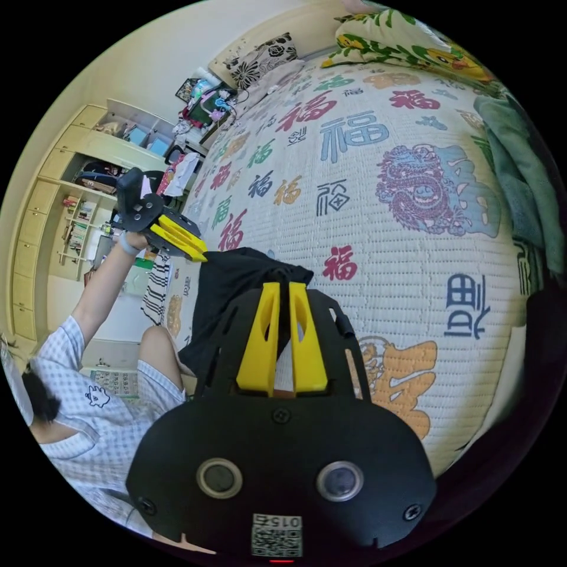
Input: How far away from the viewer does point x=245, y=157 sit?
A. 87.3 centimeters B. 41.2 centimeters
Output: B. 41.2 centimeters
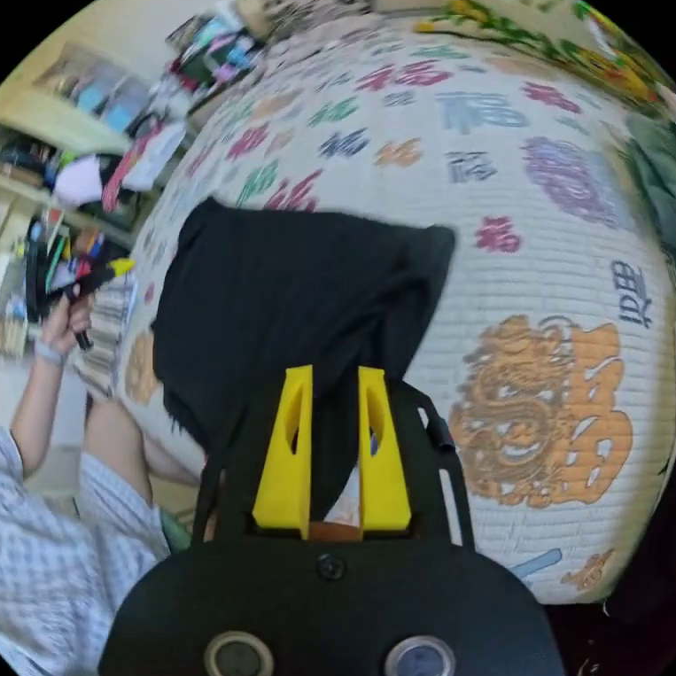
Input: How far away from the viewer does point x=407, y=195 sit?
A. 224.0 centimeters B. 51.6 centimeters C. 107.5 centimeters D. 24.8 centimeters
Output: D. 24.8 centimeters
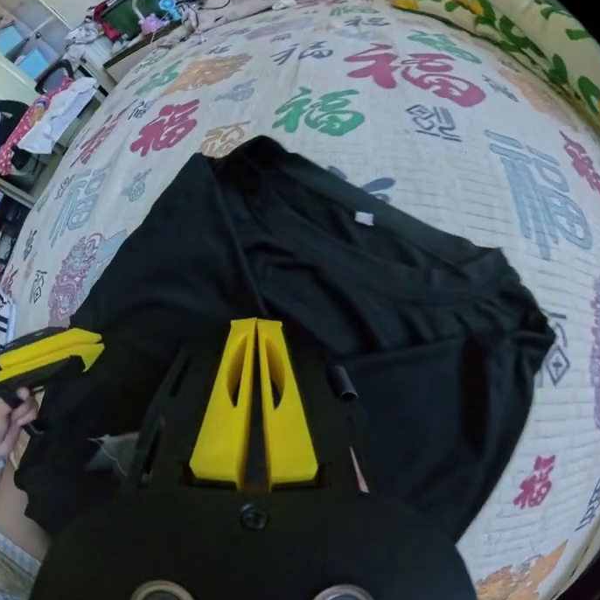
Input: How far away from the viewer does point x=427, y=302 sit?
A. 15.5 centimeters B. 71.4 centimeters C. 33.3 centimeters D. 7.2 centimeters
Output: A. 15.5 centimeters
